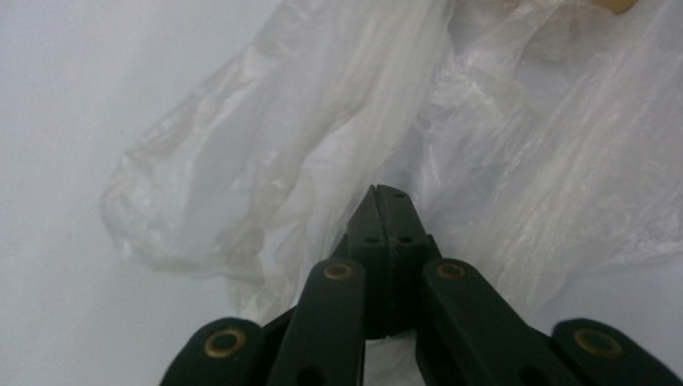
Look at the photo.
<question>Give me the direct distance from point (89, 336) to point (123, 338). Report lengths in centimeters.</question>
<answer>1.4 cm.</answer>
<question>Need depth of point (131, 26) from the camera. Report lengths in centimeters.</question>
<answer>14.2 cm.</answer>
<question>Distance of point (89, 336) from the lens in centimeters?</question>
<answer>14.3 cm.</answer>
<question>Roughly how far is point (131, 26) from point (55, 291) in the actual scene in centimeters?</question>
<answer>11.4 cm.</answer>
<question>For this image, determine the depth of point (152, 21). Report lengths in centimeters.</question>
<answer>14.4 cm.</answer>
